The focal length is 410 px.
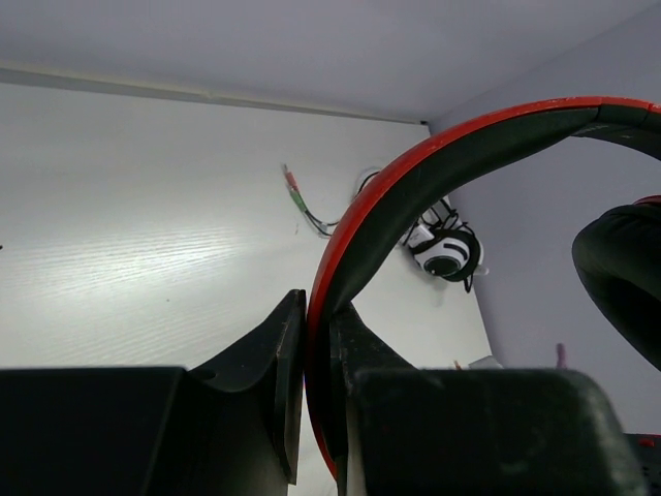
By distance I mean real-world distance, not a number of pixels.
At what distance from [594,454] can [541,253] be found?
2.867 feet

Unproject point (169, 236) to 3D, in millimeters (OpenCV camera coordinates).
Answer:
(-190, -20, 467)

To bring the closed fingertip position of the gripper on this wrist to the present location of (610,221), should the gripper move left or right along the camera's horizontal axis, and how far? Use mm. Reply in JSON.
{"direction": "right", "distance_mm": 103}

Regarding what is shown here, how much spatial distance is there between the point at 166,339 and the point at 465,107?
2.476ft

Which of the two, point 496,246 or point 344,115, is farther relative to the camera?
point 496,246

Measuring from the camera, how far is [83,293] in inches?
15.58

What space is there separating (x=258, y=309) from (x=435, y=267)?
1.176 ft

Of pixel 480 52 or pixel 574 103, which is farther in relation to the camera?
pixel 480 52

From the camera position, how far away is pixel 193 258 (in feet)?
1.575

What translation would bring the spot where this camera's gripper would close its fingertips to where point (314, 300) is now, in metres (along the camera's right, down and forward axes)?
(0.000, -0.003, -0.034)

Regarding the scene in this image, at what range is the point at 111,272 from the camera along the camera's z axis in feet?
1.368

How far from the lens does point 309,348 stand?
0.376ft

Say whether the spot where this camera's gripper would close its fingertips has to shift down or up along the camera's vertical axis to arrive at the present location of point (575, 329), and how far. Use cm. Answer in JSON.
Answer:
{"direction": "down", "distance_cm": 13.1}

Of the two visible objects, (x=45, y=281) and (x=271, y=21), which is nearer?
(x=45, y=281)

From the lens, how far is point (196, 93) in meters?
0.532

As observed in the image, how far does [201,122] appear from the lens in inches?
20.78

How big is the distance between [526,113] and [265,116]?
1.772 feet

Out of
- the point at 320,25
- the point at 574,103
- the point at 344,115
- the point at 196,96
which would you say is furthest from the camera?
the point at 344,115

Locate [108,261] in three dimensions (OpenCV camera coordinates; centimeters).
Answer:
(-23.4, 0.9, 41.8)

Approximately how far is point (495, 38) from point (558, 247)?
1.340ft

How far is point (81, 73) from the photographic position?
43.5 cm

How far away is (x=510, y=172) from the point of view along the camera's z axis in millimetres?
826

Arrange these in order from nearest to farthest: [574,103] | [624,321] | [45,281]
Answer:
[574,103] → [624,321] → [45,281]

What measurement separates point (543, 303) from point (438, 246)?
29.1 centimetres

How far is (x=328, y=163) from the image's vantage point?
2.204 feet

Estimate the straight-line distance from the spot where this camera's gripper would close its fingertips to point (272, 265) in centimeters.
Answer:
41.2

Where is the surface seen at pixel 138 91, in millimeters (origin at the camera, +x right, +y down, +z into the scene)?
(-233, -194, 480)
